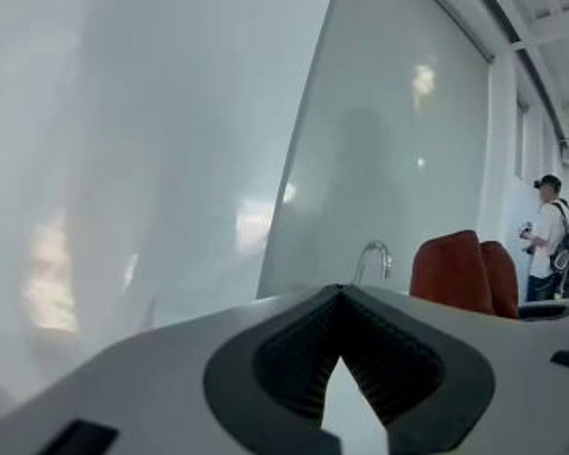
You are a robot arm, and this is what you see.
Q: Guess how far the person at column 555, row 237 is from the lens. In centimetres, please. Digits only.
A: 132.4
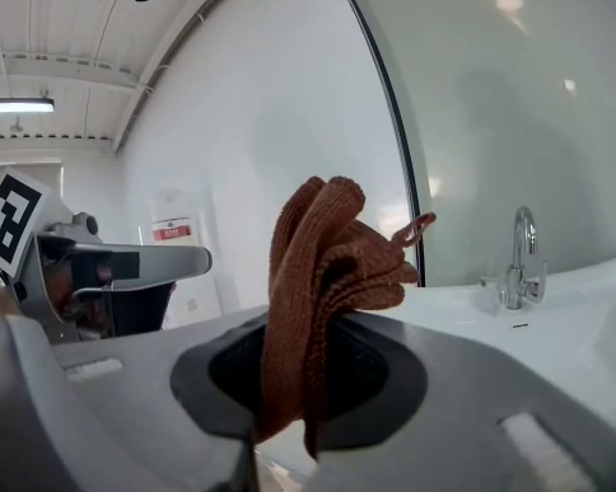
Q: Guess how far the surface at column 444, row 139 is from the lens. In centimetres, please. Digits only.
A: 52.4
